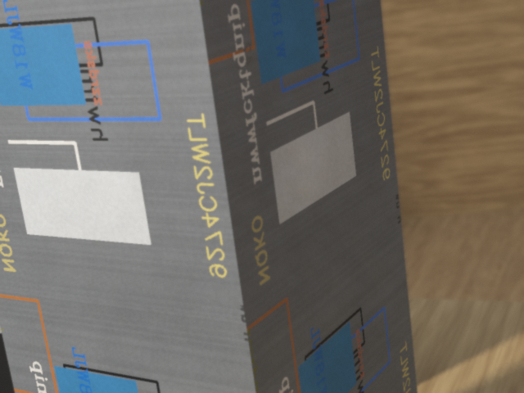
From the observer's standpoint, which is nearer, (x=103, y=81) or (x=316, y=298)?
(x=103, y=81)

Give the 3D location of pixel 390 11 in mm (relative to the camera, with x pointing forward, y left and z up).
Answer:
(2917, -382, 550)

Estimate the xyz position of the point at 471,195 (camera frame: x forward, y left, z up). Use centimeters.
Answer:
(305.6, -65.2, 0.4)

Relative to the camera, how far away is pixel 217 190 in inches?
7.32

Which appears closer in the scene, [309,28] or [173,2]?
[173,2]

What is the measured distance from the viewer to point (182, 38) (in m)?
0.18

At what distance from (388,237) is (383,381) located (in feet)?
0.12

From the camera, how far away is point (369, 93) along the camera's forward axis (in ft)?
0.77

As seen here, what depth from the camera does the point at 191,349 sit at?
0.664 ft

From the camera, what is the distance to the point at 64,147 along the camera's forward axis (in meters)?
0.20

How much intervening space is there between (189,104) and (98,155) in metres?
0.03

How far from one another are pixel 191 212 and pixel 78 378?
0.190 ft

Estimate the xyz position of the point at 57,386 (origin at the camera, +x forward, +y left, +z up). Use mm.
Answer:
(229, 48, -44)

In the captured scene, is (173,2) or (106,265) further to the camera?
(106,265)

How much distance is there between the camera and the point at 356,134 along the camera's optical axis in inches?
9.01

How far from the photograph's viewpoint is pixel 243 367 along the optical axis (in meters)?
0.20

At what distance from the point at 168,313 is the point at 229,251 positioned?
23mm

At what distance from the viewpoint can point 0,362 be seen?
318 millimetres

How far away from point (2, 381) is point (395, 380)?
13.7 cm

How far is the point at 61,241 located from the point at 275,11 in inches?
2.67

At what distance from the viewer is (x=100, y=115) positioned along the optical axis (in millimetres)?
196
